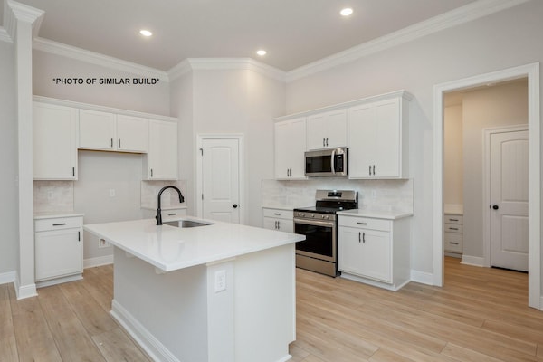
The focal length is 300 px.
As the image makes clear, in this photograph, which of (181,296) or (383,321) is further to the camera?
(383,321)

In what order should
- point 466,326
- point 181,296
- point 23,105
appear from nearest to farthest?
point 181,296 < point 466,326 < point 23,105

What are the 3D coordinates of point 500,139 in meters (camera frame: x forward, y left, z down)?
(4.42, -3.41, -0.61)

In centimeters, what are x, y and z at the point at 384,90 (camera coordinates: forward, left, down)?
(411, -155, -124)

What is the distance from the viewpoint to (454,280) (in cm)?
389

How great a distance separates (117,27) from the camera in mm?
3795

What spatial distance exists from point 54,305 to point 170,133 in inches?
115

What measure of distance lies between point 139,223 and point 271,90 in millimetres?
3313

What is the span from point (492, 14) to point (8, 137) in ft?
19.3

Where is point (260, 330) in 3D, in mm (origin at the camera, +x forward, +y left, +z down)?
(2049, 74, 1008)

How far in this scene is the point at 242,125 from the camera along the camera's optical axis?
4.92 m

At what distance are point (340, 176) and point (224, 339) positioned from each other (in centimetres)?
297

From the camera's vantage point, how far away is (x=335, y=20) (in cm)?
361

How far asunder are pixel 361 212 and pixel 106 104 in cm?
418

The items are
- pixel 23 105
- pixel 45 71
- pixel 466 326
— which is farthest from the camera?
pixel 45 71

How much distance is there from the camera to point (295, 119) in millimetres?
4885

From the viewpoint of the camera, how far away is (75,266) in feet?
13.0

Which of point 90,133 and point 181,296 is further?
point 90,133

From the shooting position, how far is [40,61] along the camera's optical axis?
4.22 meters

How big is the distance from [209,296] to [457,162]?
5388 millimetres

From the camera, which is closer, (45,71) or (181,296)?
(181,296)

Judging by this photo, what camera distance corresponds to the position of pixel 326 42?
423cm

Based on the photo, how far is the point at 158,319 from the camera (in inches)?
89.3
